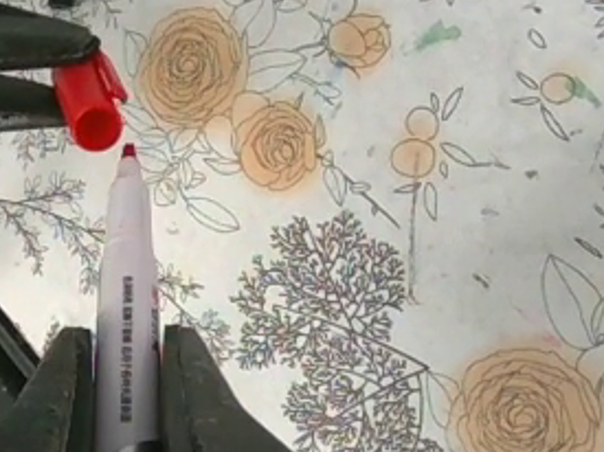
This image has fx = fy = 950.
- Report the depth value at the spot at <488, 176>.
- about 0.272 metres
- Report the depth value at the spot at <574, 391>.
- about 0.262 metres
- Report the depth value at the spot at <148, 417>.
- about 0.117 metres
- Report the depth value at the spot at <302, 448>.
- about 0.291 metres
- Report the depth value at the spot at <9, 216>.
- about 0.337 metres
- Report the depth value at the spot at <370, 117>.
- about 0.285 metres
